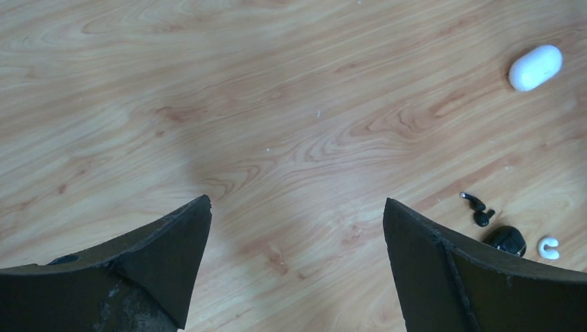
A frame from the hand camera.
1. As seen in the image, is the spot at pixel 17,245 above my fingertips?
no
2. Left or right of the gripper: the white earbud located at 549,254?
right
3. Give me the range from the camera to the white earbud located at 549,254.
385mm
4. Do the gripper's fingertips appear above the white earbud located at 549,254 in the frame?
yes
